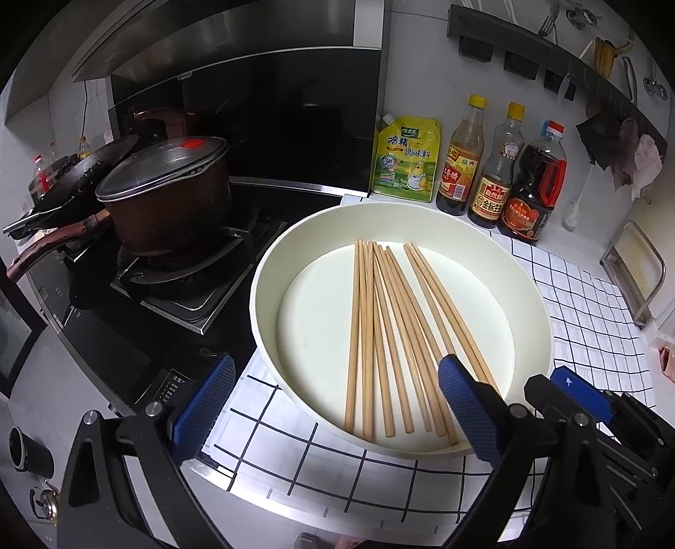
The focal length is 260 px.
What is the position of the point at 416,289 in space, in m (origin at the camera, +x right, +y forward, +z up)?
(0.093, 0.291, -0.007)

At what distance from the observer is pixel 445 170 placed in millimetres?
430

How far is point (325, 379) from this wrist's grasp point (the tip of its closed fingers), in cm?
9.4

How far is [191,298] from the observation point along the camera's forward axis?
28.8cm

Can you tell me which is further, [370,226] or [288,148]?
[288,148]

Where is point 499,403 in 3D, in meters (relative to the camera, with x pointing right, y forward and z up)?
(0.056, 0.069, -0.041)

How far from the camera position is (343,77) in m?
0.34

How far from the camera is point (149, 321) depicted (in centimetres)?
26.9

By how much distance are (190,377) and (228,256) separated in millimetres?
154

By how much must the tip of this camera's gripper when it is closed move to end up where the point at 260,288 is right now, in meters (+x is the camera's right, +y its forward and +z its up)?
(-0.065, 0.084, 0.031)

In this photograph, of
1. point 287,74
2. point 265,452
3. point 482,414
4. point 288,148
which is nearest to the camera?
point 482,414

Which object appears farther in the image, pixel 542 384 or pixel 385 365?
pixel 385 365

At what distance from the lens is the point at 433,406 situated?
0.19m

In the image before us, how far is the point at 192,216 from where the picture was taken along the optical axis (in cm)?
26.1

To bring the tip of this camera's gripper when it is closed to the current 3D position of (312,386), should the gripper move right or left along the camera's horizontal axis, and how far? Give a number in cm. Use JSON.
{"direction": "left", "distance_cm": 2.0}

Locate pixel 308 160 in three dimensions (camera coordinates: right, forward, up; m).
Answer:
(-0.057, 0.479, 0.249)

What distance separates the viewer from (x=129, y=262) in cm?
26.0

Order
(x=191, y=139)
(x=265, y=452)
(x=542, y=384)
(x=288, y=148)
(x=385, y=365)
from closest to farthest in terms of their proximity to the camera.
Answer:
(x=542, y=384) < (x=265, y=452) < (x=385, y=365) < (x=191, y=139) < (x=288, y=148)

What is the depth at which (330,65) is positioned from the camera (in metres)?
0.33

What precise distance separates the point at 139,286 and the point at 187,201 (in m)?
0.13

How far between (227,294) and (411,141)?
0.44 meters

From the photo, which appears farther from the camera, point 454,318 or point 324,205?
point 324,205

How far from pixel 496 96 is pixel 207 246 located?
0.57 meters

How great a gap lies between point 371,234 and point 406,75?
351 millimetres

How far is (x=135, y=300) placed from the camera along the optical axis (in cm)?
26.8

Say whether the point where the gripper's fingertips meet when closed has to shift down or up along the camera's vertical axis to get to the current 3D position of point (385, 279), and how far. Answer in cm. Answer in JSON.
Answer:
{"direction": "up", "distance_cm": 3.9}

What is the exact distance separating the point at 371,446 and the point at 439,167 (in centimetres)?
52.1
